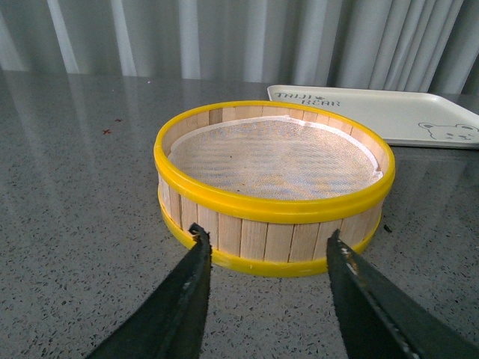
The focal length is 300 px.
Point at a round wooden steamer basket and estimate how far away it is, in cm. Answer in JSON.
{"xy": [262, 237], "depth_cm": 20.3}
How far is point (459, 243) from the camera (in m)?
0.264
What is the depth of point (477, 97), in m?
0.720
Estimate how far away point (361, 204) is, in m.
0.205
